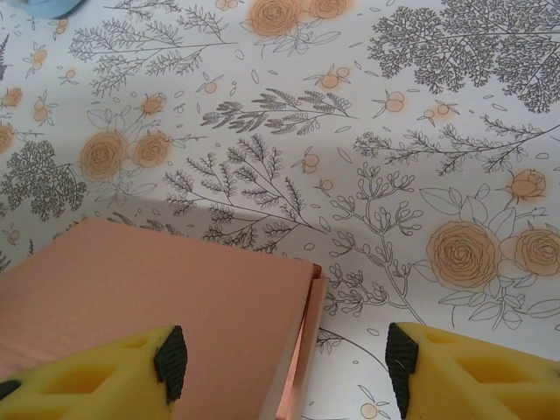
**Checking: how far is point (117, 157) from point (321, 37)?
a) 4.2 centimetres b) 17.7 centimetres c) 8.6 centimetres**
b

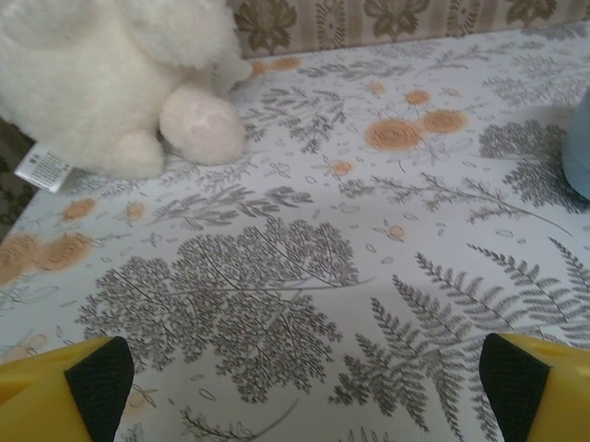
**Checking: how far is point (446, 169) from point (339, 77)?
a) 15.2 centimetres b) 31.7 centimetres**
a

